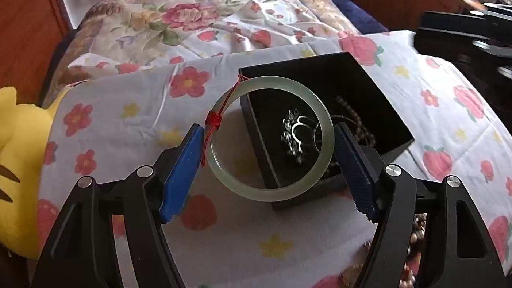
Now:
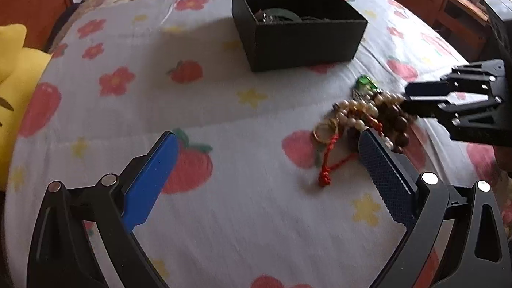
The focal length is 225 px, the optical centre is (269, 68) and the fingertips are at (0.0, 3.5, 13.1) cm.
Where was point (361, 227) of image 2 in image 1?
out of view
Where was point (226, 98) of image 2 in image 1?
[249, 252]
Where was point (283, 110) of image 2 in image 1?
[310, 258]
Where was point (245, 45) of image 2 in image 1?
[262, 171]
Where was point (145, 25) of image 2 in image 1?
[137, 125]
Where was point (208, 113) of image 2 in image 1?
[233, 269]
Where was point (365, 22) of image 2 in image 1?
[410, 141]
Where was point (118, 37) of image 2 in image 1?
[109, 143]
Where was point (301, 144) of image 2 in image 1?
out of view
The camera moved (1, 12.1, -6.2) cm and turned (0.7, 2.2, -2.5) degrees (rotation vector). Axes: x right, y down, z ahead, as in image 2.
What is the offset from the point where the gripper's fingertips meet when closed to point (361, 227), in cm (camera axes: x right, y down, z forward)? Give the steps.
Match in image 1: out of view, so can't triangulate
Depth: about 11.8 cm
Right of the camera: about 6.4 cm
Down from the camera: about 11.1 cm
Offset = (right, down, depth) - fingertips = (6.4, 11.1, 11.8) - (0.0, 3.5, 13.1) = (6.4, 7.6, -1.3) cm
Between the fingers? no
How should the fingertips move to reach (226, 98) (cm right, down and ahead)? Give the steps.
Match in image 1: (249, 252)
Lens distortion: too large to triangulate
Depth: about 19.8 cm
Right of the camera = (x - centre x) * depth / focal length = (226 - 269) * 19.8 / 225 = -3.8 cm
Down from the camera = (y - centre y) * depth / focal length = (98 - 68) * 19.8 / 225 = 2.6 cm
Offset = (right, down, depth) - fingertips = (-3.8, 2.6, 19.8) - (0.0, 3.5, 13.1) = (-3.8, -0.9, 6.7) cm
Between the fingers? no
